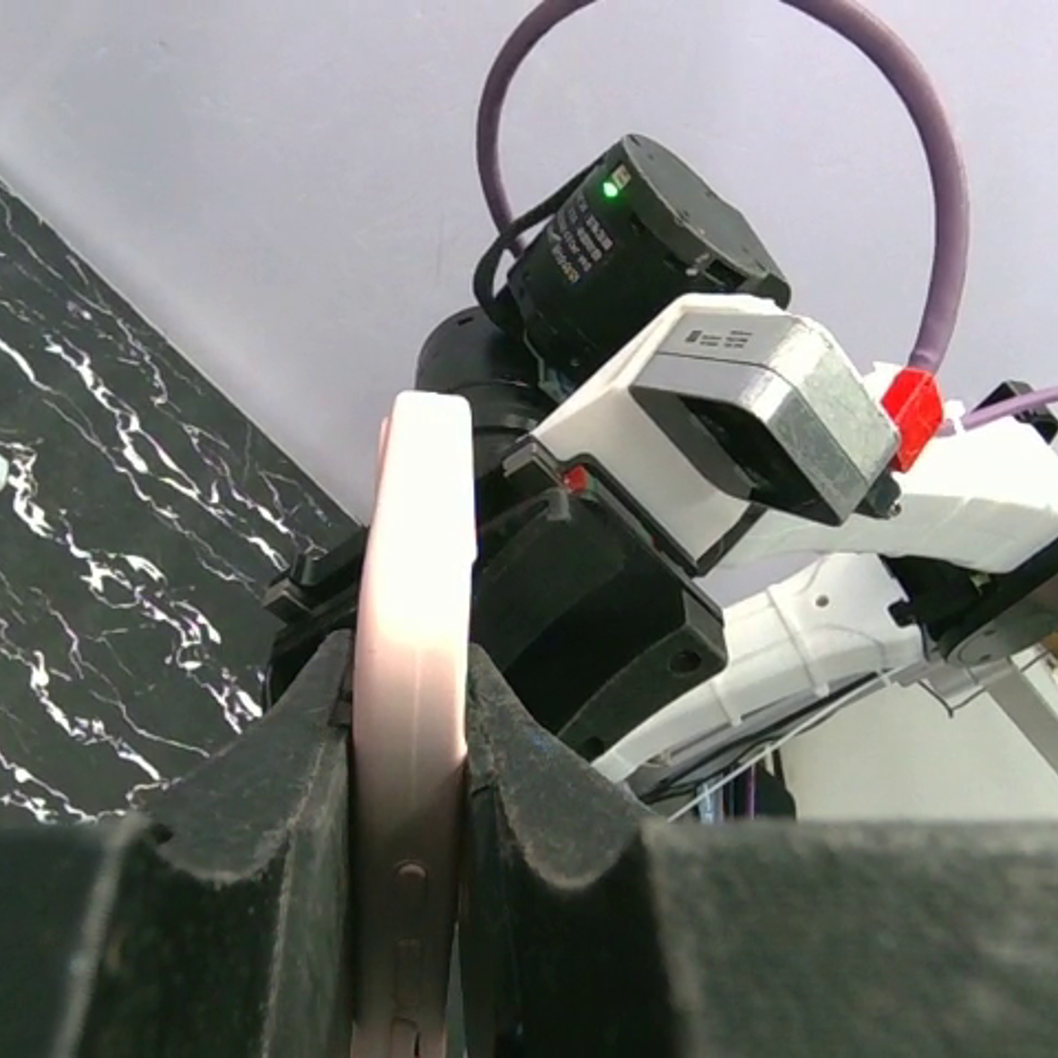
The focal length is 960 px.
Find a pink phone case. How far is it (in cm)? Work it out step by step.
Location: (422, 538)
Opposite edges: (354, 723), (461, 728)
Apparent size = √((461 - 354)² + (728 - 723)²) = 107 px
Actual size ≈ 1.1 cm
Distance from the camera = focal length · actual size / apparent size = 960 · 1.1 / 107 = 9.9 cm
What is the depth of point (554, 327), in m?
0.27
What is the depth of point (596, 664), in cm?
23.1
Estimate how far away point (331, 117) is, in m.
0.69
